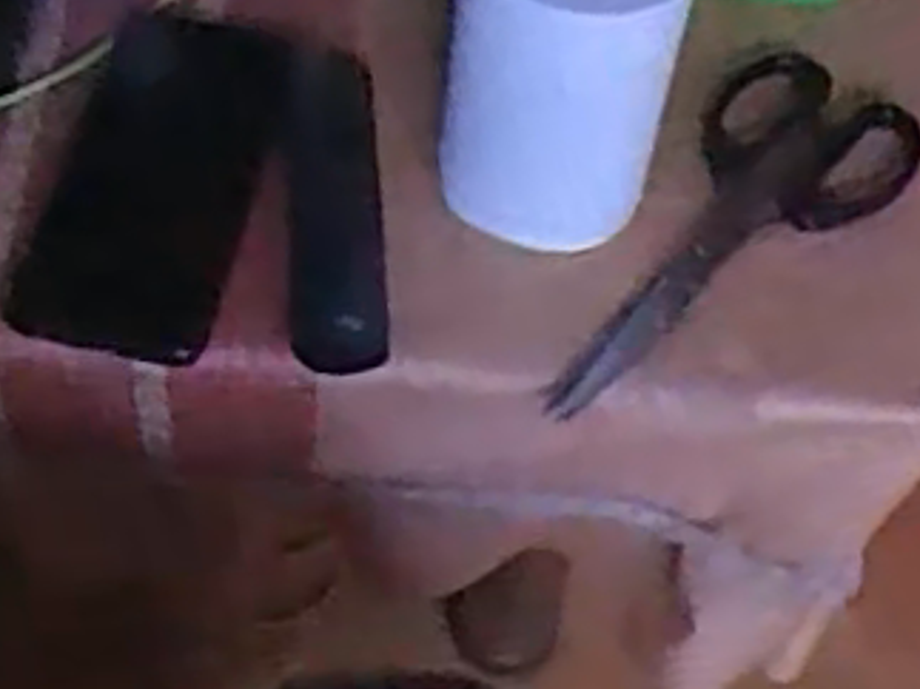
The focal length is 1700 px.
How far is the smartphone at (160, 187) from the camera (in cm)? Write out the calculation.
Edges: (203, 16), (96, 352)
Physical span parallel to the image plane ≈ 14.0 cm
Span in pixels = √((203 - 96)² + (352 - 16)²) = 353 px
Depth = focal length × physical span / span in pixels = 1700 × 14.0 / 353 = 67.4 cm
